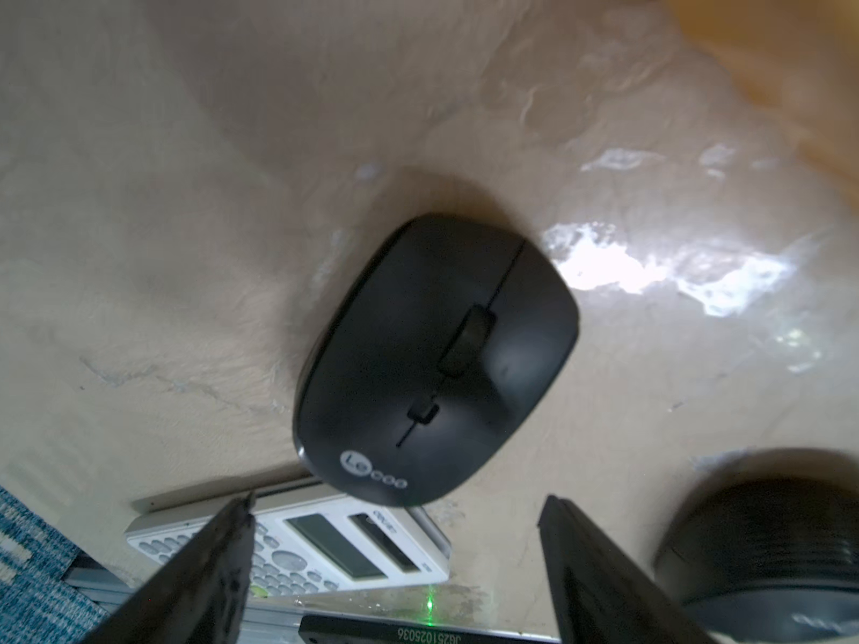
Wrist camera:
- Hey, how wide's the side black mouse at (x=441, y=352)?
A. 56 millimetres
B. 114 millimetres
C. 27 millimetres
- A
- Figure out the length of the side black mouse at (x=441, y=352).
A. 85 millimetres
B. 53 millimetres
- A
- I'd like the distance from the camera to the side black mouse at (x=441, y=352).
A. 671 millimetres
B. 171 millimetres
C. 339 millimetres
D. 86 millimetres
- D
